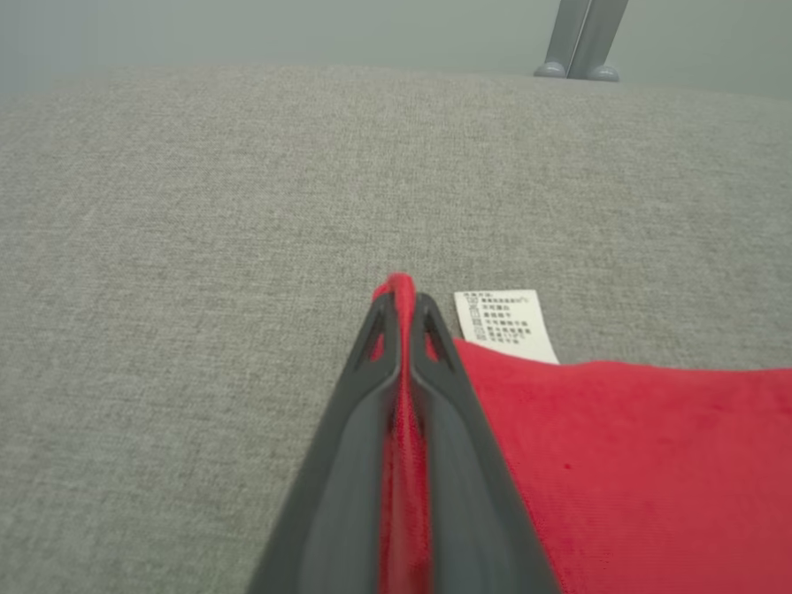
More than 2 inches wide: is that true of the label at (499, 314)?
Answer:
no
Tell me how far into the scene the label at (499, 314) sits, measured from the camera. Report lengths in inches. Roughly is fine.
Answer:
Maybe 5 inches.
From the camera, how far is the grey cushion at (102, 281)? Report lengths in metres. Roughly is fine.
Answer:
The depth is 0.15 metres.
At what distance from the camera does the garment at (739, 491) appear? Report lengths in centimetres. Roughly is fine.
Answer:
The garment at (739, 491) sits about 10 centimetres away.
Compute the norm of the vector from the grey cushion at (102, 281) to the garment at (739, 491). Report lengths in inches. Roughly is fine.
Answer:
8 inches or so.
